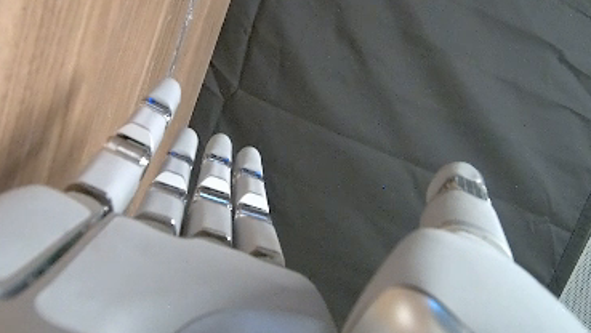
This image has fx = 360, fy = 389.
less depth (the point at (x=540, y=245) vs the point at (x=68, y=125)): the point at (x=68, y=125)
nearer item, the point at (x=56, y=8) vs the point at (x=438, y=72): the point at (x=56, y=8)
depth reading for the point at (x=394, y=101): 69.8 centimetres
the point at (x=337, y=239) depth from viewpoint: 72.0 centimetres
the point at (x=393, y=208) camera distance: 73.2 centimetres
